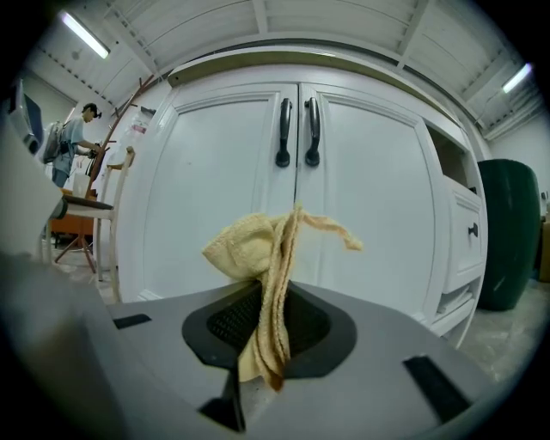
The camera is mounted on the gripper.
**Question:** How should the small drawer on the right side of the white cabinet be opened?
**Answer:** Pull its knob gently and straight outward.

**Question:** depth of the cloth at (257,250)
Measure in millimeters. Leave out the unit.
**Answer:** 99

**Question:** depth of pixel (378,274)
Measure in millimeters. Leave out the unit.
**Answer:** 134

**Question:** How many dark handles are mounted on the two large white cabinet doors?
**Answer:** Two handles.

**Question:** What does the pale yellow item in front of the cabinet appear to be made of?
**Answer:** It appears to be made of soft woven fabric.

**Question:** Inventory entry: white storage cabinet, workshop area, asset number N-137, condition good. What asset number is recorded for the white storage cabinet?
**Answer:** The recorded asset number is N-137.

